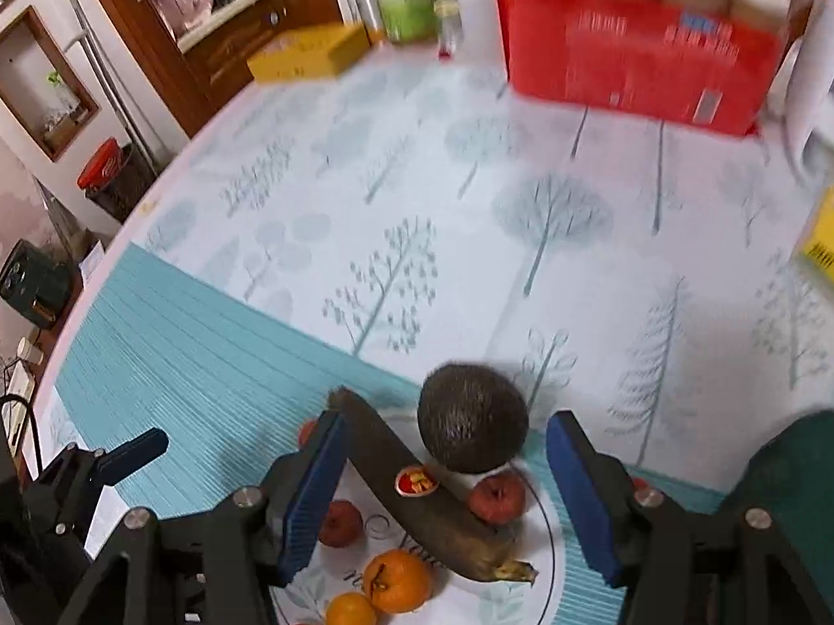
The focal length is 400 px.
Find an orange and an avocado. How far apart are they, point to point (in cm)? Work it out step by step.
Orange: at (396, 579), depth ≈ 18.0 cm
Avocado: at (472, 416), depth ≈ 19.6 cm
Difference across the image ≈ 10.0 cm
Depth difference = 19.6 − 18.0 = 1.6 cm
Total distance = √(difference across the image² + depth difference²) = √(10.0² + 1.6²) = 10.1 cm
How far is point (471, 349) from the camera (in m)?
0.269
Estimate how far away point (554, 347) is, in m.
0.259
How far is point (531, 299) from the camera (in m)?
0.278
